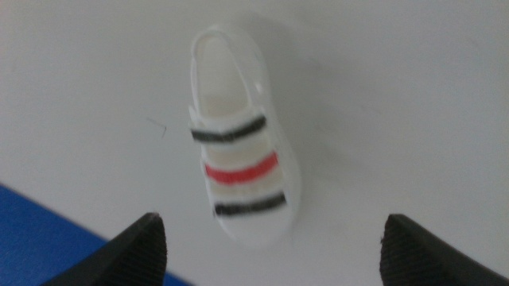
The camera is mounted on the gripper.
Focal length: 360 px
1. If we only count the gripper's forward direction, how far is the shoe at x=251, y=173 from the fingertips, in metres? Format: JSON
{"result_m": 0.086}
